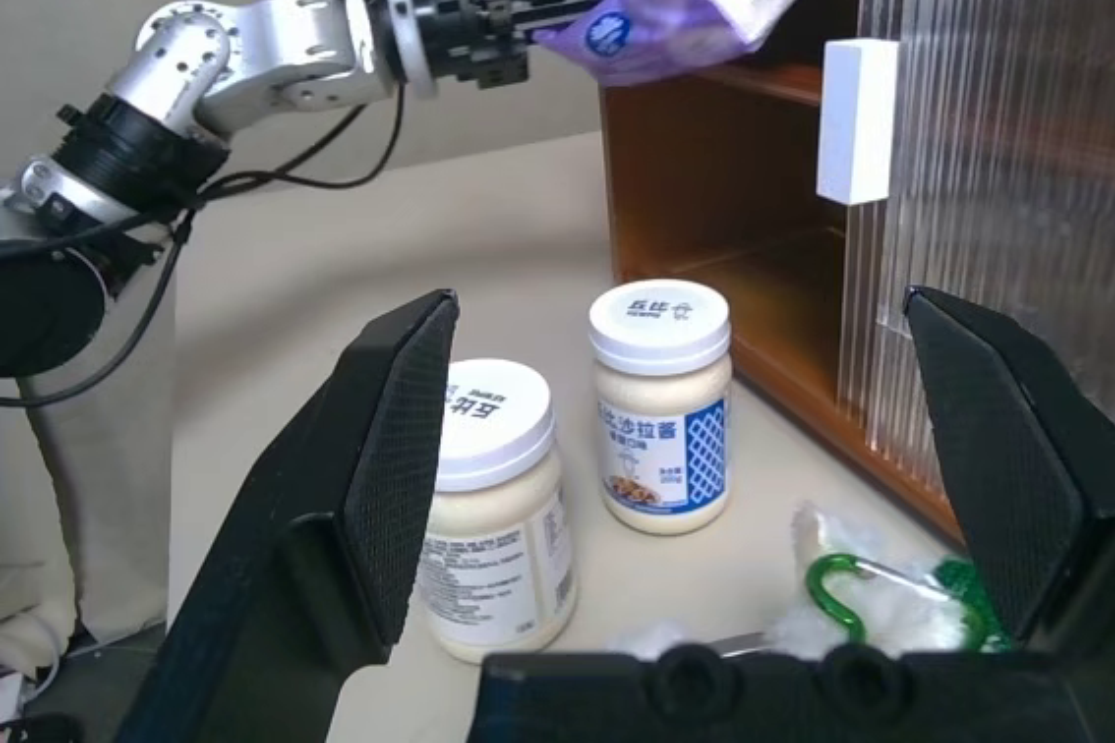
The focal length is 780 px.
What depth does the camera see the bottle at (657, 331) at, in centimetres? approximately 28.1 centimetres
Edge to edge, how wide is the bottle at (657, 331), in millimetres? approximately 49 millimetres
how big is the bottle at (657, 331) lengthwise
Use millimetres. approximately 100 millimetres
